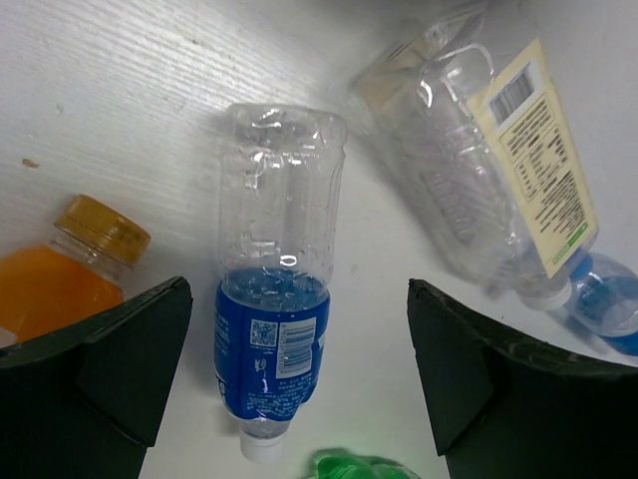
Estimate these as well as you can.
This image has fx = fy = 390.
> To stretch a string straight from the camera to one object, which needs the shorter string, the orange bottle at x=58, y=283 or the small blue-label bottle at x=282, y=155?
the orange bottle
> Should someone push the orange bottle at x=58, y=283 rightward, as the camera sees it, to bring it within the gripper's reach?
yes
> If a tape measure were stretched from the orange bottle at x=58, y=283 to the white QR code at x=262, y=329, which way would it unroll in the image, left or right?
right
